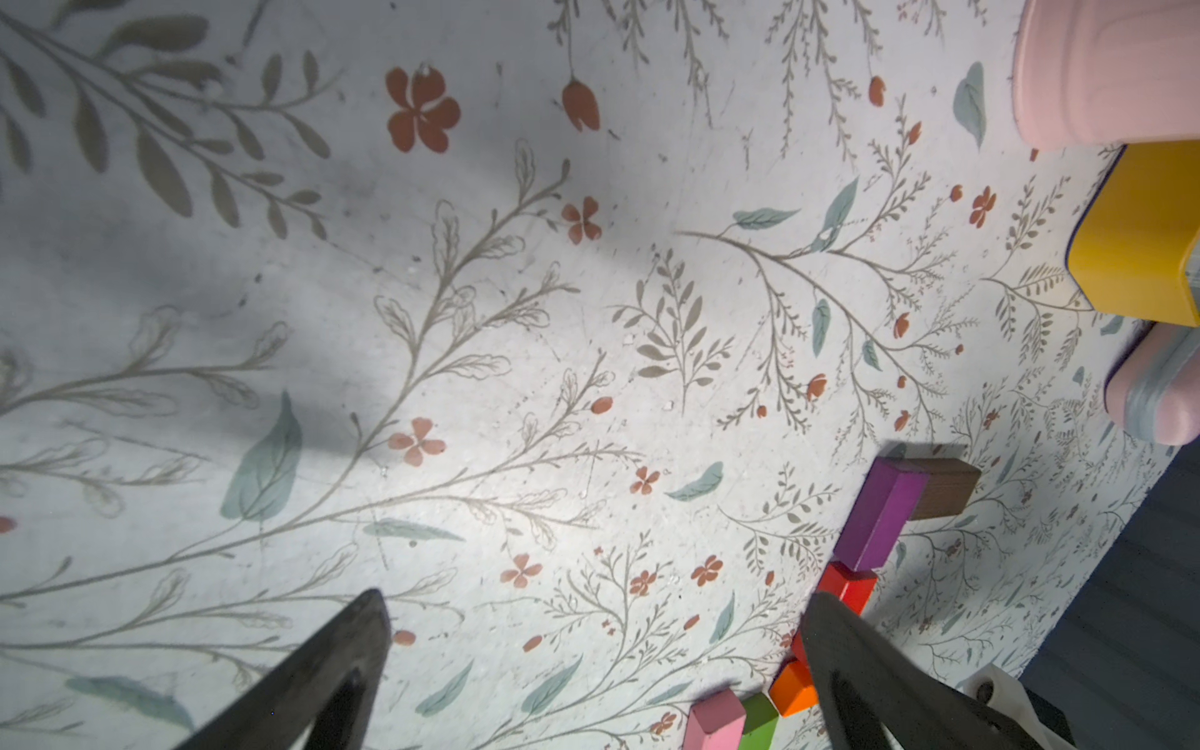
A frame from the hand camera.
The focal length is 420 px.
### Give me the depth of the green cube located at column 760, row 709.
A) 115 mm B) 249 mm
B)

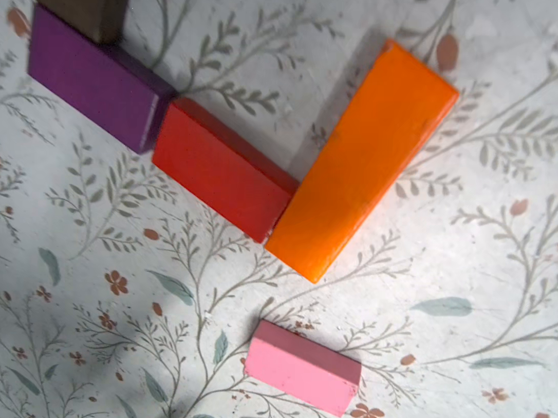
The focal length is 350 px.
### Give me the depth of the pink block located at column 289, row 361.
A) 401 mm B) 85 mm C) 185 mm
C)

